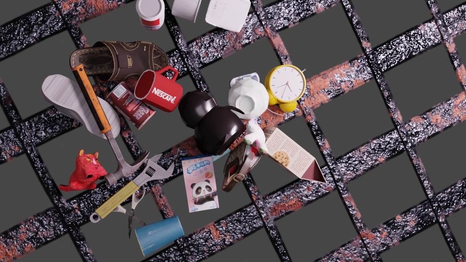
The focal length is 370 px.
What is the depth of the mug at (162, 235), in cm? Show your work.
Endpoints: (138, 243), (182, 227)
Actual span ≈ 12.8 cm
Apparent span = √((182 − 138)² + (243 − 227)²) = 47 px
Distance = focal length × actual span / apparent span = 370 × 12.8 / 47 = 100.8 cm
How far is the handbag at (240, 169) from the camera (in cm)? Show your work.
Endpoints: (256, 147), (222, 188)
Actual span ≈ 14.3 cm
Apparent span = √((256 − 222)² + (188 − 147)²) = 53 px
Distance = focal length × actual span / apparent span = 370 × 14.3 / 53 = 99.8 cm
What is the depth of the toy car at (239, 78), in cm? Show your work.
Endpoints: (229, 82), (259, 76)
Actual span ≈ 8.6 cm
Apparent span = √((259 − 229)² + (82 − 76)²) = 31 px
Distance = focal length × actual span / apparent span = 370 × 8.6 / 31 = 102.6 cm
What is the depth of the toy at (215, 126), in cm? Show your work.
Endpoints: (179, 112), (243, 112)
Actual span ≈ 17.2 cm
Apparent span = 243 − 179 = 64 px
Distance = focal length × actual span / apparent span = 370 × 17.2 / 64 = 99.4 cm
